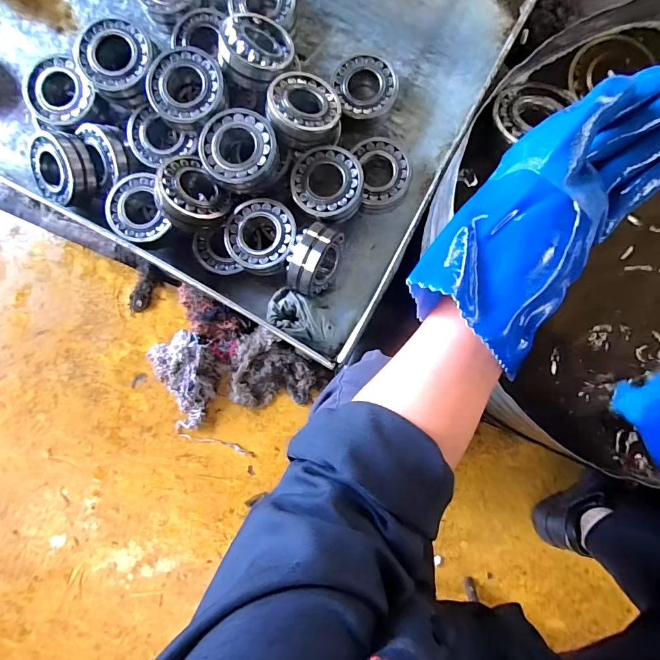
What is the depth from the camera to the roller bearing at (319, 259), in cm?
64.6
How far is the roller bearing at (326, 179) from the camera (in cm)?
64.0
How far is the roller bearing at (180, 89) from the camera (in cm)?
60.9
